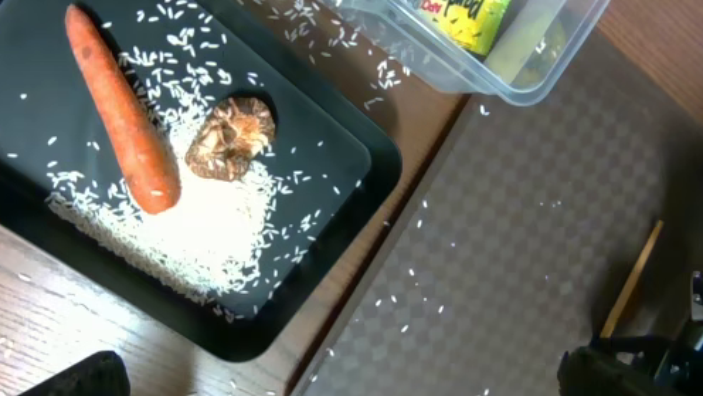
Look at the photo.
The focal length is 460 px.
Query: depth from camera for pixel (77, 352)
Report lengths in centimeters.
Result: 31.8
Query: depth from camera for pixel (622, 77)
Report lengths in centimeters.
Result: 38.6
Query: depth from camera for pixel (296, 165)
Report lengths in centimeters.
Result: 33.3
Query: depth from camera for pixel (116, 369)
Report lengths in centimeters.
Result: 9.1
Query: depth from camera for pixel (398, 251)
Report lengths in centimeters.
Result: 36.1
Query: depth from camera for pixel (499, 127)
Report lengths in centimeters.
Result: 36.7
